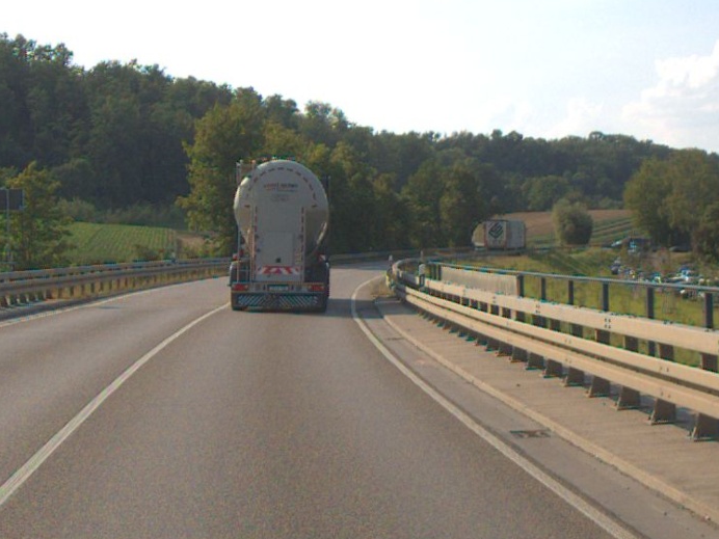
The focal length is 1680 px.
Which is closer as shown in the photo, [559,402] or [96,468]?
[96,468]

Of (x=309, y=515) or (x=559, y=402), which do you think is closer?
(x=309, y=515)

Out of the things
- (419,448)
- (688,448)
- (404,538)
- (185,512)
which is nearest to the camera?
(404,538)

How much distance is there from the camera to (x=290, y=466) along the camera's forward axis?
40.3 ft

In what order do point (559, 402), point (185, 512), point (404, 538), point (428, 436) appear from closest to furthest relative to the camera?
point (404, 538)
point (185, 512)
point (428, 436)
point (559, 402)

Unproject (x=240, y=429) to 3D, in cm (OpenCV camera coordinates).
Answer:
(-105, 135, 1481)

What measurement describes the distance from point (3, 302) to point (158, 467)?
3001 centimetres

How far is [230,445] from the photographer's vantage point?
13.7 meters

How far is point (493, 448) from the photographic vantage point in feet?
45.4

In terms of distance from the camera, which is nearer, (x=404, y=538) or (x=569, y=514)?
(x=404, y=538)

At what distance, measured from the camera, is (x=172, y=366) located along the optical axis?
2263 centimetres

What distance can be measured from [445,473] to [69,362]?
39.3ft

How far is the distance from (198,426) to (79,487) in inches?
166

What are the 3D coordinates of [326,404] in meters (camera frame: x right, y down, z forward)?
(-0.34, 1.34, 17.50)

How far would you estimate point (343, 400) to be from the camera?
17939 mm

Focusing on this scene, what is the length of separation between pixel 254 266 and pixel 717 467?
3151 cm

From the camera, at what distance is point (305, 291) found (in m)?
42.7

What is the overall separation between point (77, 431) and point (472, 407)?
4.73m

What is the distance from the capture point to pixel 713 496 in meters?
10.5

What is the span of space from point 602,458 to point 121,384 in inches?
310

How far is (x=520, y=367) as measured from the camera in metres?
21.5

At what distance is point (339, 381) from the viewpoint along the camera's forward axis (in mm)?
20648

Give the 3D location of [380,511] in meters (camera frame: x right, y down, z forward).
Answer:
(0.13, 1.40, 10.22)
